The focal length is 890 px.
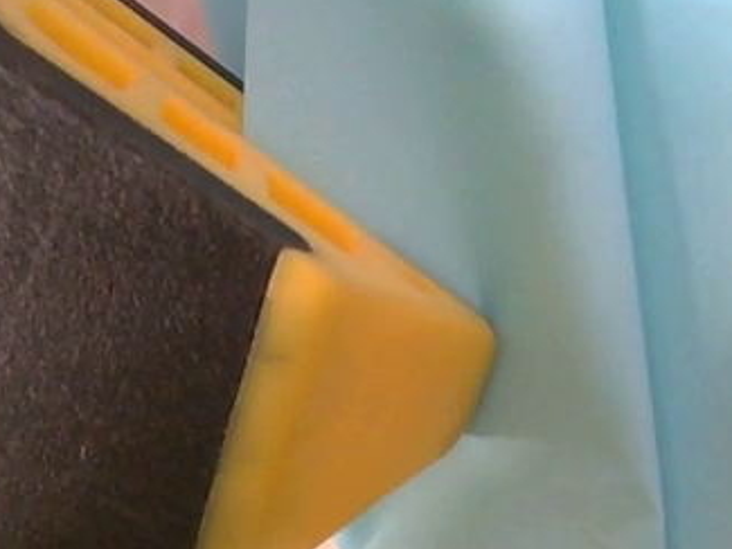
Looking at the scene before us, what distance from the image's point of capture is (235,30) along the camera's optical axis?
5.34 inches

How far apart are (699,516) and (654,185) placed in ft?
0.110

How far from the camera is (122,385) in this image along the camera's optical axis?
0.065 meters

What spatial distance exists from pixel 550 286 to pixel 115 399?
2.04 inches

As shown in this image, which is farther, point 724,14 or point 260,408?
point 724,14

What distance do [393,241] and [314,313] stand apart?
4.6cm

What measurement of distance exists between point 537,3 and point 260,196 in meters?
0.047

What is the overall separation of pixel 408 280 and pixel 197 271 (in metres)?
0.029

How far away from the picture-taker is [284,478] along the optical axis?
7.4 centimetres

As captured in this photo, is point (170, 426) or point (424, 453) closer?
point (170, 426)

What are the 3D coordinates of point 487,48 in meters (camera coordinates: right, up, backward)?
(0.014, 0.026, -0.107)

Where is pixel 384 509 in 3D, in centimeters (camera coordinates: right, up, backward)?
(0.2, -2.9, -10.9)

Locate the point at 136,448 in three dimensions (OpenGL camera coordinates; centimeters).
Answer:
(-1.8, -1.4, -6.7)

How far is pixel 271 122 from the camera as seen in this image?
0.121 m

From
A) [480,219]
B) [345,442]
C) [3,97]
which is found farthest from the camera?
[480,219]

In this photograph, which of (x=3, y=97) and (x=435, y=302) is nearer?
(x=3, y=97)

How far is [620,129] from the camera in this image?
0.315ft

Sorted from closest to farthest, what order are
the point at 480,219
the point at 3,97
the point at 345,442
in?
the point at 3,97
the point at 345,442
the point at 480,219

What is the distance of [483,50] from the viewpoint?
0.107 meters

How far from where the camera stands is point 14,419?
2.52 inches

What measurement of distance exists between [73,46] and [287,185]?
0.022 meters

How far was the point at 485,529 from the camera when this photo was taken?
100mm

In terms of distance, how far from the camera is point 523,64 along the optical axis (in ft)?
0.341
